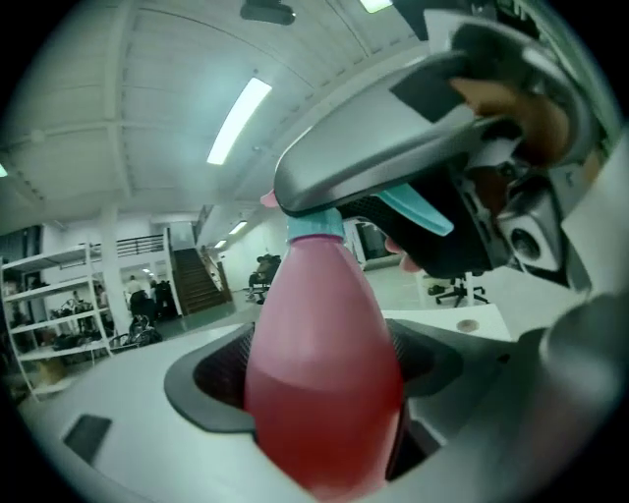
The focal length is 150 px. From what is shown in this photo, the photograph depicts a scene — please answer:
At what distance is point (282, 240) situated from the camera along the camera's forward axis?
12.895 feet

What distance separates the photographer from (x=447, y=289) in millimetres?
1411

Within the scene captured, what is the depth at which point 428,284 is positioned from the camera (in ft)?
4.744

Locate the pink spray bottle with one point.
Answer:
(319, 384)
